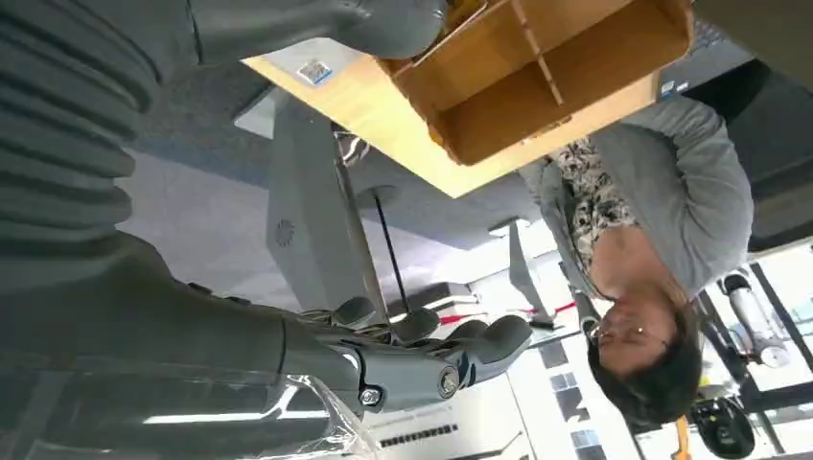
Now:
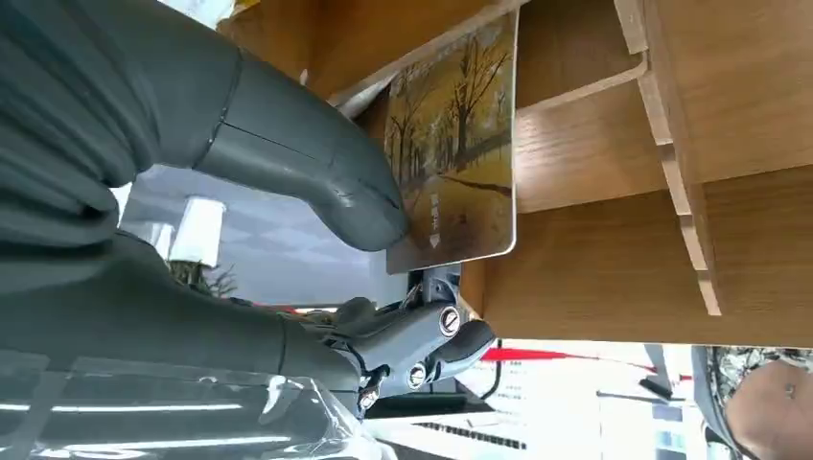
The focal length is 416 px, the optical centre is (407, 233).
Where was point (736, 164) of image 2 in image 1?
[551, 44]
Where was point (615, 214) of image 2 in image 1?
[508, 86]
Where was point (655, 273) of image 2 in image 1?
[535, 103]
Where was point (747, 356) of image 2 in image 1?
[590, 233]
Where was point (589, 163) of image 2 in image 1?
[490, 61]
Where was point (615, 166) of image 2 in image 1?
[502, 59]
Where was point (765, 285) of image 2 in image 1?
[577, 88]
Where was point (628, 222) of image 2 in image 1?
[515, 87]
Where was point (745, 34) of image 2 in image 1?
out of view
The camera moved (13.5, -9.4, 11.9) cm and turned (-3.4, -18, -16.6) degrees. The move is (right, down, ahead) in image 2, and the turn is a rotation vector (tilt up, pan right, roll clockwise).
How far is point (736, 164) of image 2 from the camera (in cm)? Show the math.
Match in image 1: (551, 44)
Lens distortion: small
With the camera's turn undone = (551, 44) rotated by (3.4, 18, 16.6) degrees = (797, 53)
Shift in y = 53 - 164 = -111 px
Pixels from centre = 53 - 233 = -180 px
Depth = (focal length · move down - pixels from centre · move ahead) / shift = (416 · (-9.4) - (-180) · 11.9) / (-111) = (-3910.4 - (-2142)) / (-111) = -1768.4 / (-111) = 15.9 cm
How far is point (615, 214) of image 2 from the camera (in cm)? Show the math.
Match in image 1: (508, 86)
Lens distortion: small
With the camera's turn undone = (508, 86) rotated by (3.4, 18, 16.6) degrees = (718, 94)
Shift in y = 94 - 214 = -120 px
Pixels from centre = 94 - 233 = -139 px
Depth = (focal length · move down - pixels from centre · move ahead) / shift = (416 · (-9.4) - (-139) · 11.9) / (-120) = (-3910.4 - (-1654.1)) / (-120) = -2256.3 / (-120) = 18.8 cm
